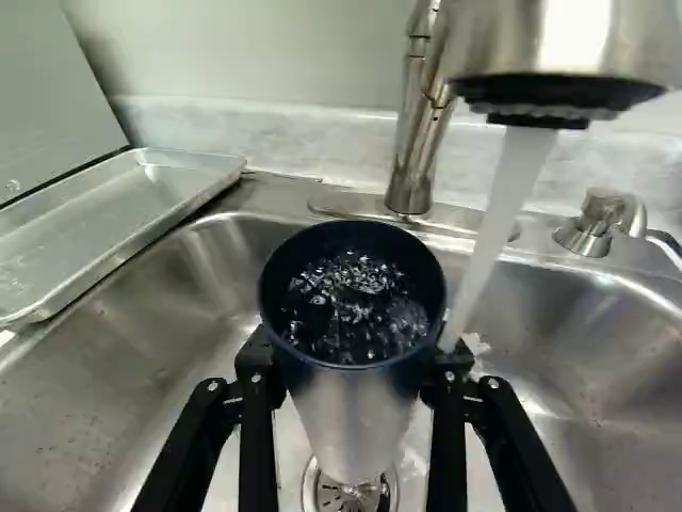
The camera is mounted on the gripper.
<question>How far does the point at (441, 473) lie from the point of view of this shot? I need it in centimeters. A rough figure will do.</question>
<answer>9 cm</answer>
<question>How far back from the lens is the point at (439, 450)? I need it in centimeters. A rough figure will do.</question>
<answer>9 cm</answer>
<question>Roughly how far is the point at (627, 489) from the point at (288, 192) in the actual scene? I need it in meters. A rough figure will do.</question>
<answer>0.50 m</answer>
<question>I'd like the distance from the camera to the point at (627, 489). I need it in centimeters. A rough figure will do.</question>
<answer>23 cm</answer>
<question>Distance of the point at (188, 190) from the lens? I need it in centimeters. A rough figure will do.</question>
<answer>37 cm</answer>
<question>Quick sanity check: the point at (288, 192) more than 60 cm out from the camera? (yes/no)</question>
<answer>no</answer>
